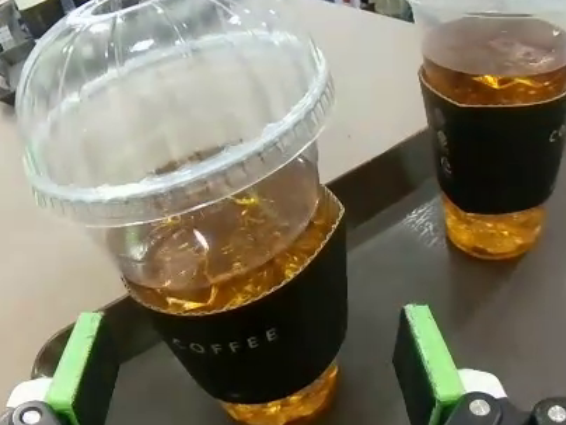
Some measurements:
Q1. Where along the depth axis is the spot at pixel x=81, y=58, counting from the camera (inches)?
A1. 4.6in.

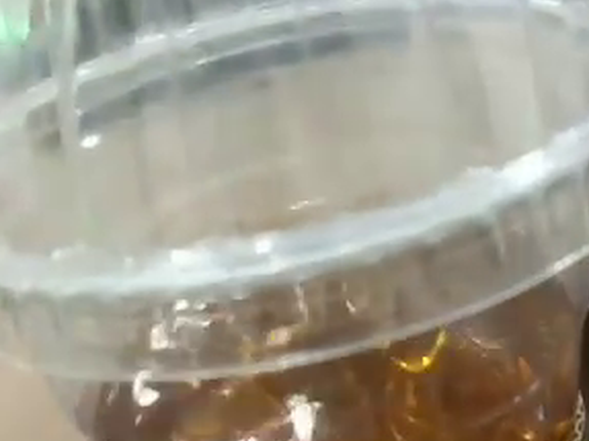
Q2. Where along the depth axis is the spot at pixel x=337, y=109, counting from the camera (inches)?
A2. 2.7in.

